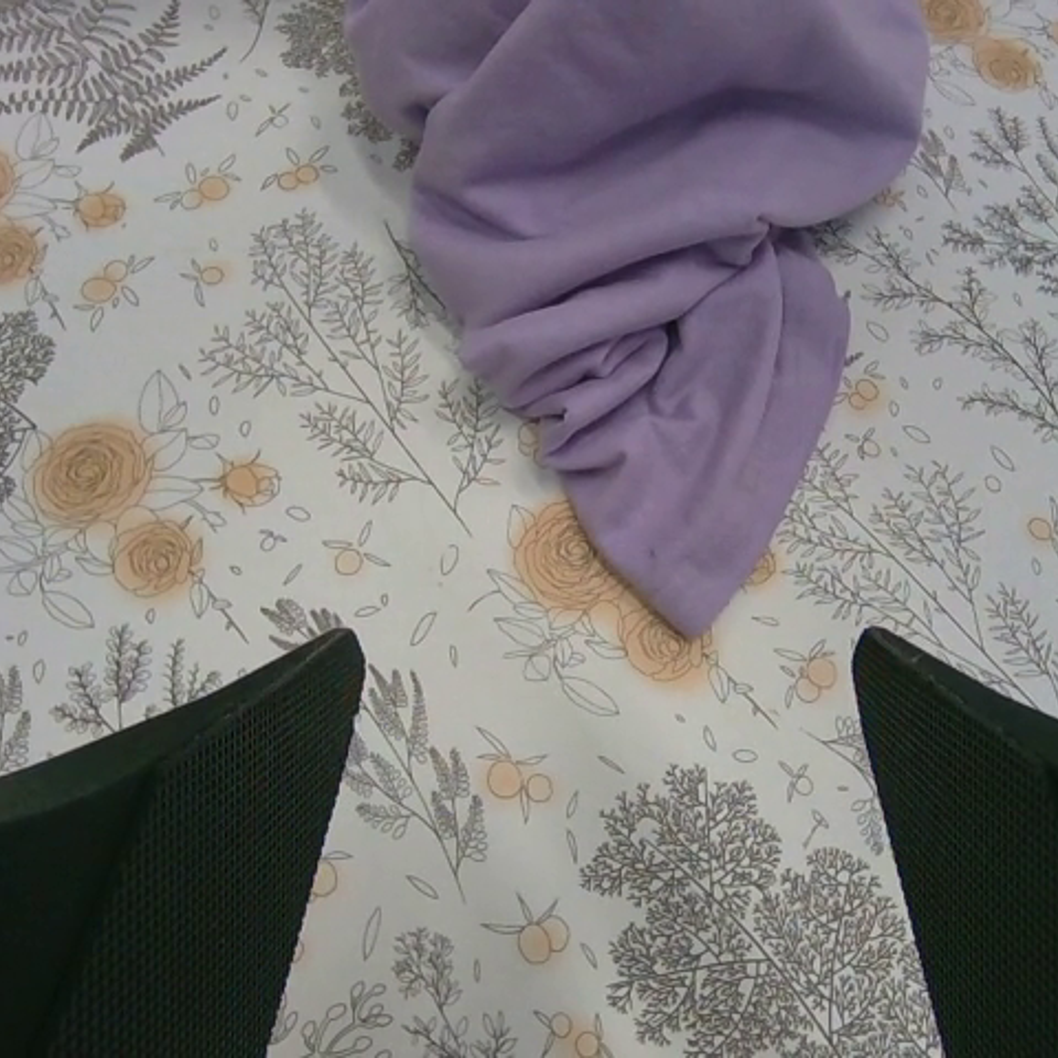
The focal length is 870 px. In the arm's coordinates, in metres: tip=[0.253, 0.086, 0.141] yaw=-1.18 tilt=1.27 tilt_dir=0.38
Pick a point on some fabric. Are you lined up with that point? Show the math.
Fabric: at (624, 164)
Going straight down, the gripper lands at: (590, 762)
Error right in the picture ≈ 0.008 m
Error up in the picture ≈ 0.195 m
Picture right, in the arm's axes = (cos(yaw), sin(yaw)) = (cos(-1.18), sin(-1.18)) = (0.381, -0.925)
Picture up, in the arm's axes = (-sin(yaw), cos(yaw)) = (0.925, 0.381)
Move = error right × picture right + error up × picture up = 0.008 × (0.381, -0.925) + 0.195 × (0.925, 0.381) = (0.183, 0.067) m
New position = tip + move = (0.253, 0.086) + (0.183, 0.067) = (0.436, 0.153) m
Length of the move = √(0.183² + 0.067²) = 0.195 m
Lined up (within 0.02 m)? 0.195 ≥ 0.02, so no
